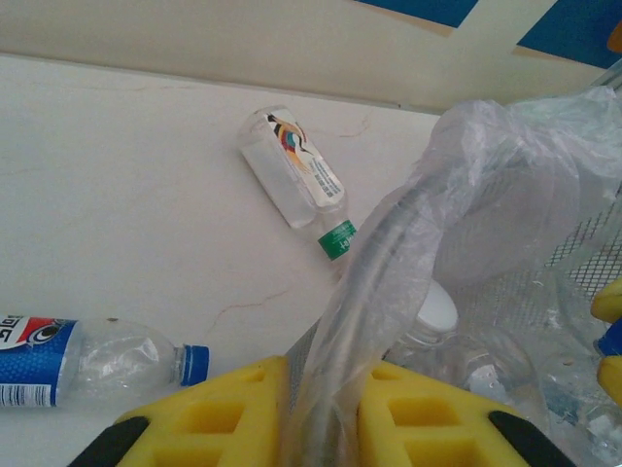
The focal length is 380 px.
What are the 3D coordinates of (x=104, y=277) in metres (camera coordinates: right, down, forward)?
(-0.179, 0.039, 0.328)

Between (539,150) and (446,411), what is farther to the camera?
(539,150)

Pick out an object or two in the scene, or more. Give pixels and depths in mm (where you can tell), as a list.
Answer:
- clear bag [486, 165]
- blue-labelled bottle [88, 363]: 254 mm
- green-capped bottle [296, 175]: 390 mm

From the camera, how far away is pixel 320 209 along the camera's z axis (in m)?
0.391

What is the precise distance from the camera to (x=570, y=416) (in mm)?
203

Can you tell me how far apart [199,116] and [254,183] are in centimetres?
10.6

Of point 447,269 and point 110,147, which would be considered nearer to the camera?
point 447,269

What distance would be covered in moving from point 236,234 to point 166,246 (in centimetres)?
7.0

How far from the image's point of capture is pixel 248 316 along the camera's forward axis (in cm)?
36.1

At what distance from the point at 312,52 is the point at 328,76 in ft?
0.175

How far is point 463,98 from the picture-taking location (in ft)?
2.214

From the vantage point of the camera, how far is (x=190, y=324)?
0.337m

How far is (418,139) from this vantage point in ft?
1.948

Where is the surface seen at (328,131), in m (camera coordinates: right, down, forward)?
(0.024, -0.138, 0.522)

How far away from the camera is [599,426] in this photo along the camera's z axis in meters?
0.198

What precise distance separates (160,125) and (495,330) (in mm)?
384

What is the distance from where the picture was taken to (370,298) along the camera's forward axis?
8.4 centimetres

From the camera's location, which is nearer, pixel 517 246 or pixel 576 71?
pixel 517 246
